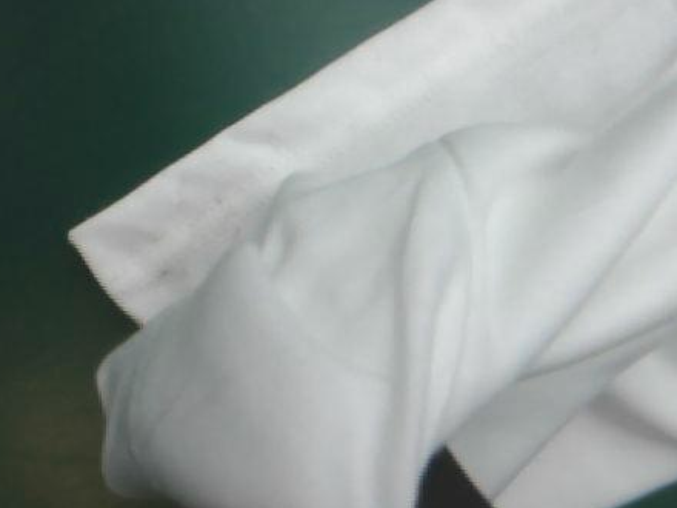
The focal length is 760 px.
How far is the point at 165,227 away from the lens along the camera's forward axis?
0.191 m

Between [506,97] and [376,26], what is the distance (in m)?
0.038

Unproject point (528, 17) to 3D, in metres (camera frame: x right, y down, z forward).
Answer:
(0.048, -0.060, 0.193)

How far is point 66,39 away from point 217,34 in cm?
3.8

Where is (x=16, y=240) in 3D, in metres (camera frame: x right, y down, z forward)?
(-0.082, -0.003, 0.198)

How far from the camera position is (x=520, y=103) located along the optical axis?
194 millimetres

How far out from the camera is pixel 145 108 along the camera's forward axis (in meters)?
0.198

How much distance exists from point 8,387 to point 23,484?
0.025 metres

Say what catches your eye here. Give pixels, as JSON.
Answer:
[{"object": "T-shirt", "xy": [493, 260]}]

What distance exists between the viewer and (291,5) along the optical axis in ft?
0.650

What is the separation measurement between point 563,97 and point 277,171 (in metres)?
0.076

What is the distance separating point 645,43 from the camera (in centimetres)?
19.5

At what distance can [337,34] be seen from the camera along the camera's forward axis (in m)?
0.198

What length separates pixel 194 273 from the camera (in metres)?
0.191

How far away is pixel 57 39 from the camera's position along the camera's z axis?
7.79 inches
